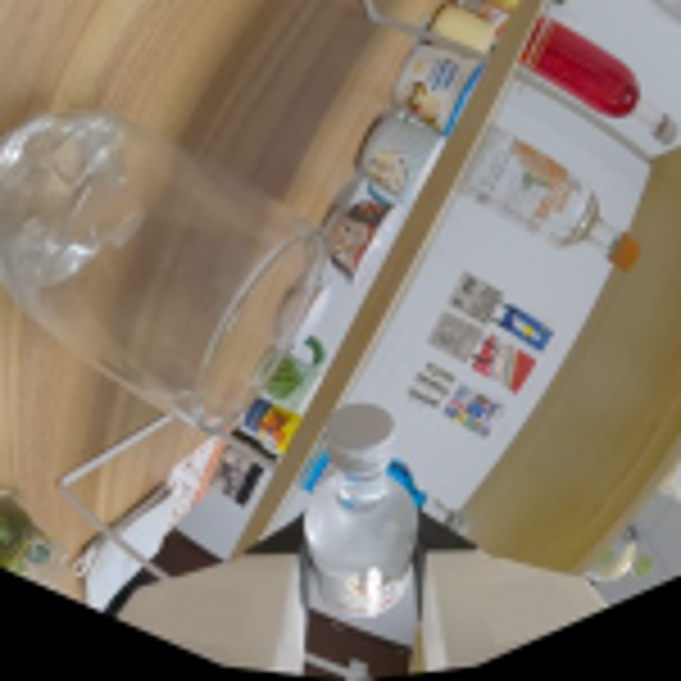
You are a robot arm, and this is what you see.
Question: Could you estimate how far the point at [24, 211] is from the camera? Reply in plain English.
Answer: The depth of the point at [24, 211] is 7.7 cm.

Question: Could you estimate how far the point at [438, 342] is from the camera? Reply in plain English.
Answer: The depth of the point at [438, 342] is 197.9 cm.

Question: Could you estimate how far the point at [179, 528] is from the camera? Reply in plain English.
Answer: The depth of the point at [179, 528] is 265.1 cm.

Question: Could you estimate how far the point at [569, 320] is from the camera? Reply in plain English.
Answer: The depth of the point at [569, 320] is 180.6 cm.

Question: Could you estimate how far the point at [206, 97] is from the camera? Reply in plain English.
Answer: The depth of the point at [206, 97] is 19.9 cm.

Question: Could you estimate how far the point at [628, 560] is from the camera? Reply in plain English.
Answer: The depth of the point at [628, 560] is 17.6 cm.

